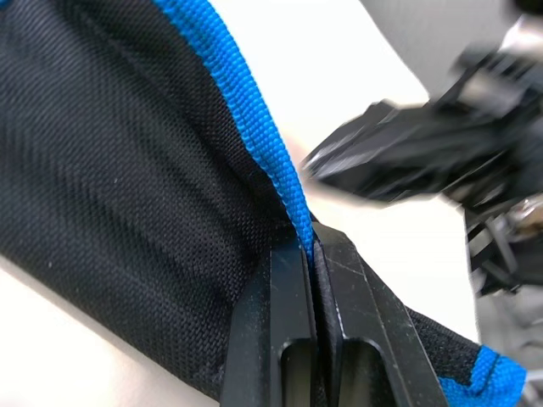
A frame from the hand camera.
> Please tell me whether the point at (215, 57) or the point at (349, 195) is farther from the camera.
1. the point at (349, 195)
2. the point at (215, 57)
1.
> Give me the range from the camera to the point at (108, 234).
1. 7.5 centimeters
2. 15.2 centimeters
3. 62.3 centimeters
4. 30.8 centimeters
1.
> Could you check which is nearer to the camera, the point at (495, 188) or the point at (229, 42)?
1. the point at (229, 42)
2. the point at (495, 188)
1.
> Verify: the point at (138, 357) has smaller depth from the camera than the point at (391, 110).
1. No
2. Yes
2.
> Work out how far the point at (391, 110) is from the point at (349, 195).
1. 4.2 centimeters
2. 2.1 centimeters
1.
